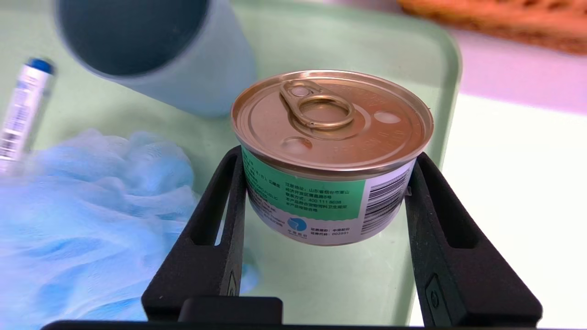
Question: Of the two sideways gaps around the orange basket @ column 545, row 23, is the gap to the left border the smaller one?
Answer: No.

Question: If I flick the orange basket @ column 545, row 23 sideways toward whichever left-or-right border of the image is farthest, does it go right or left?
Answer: Left.

